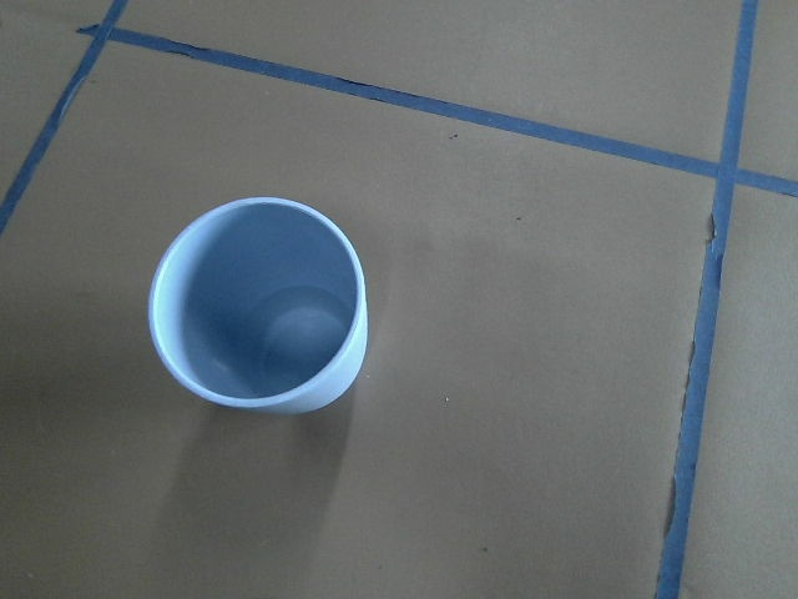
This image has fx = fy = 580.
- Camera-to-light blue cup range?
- 30.1 cm
